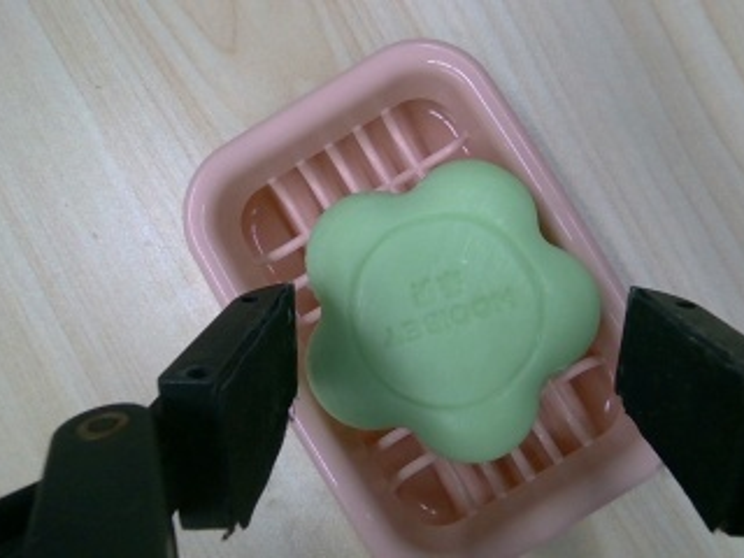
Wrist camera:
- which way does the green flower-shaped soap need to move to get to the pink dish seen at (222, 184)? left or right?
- Left
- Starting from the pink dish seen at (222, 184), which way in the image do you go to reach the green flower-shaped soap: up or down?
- Down
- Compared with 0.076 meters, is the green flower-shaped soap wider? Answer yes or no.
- No
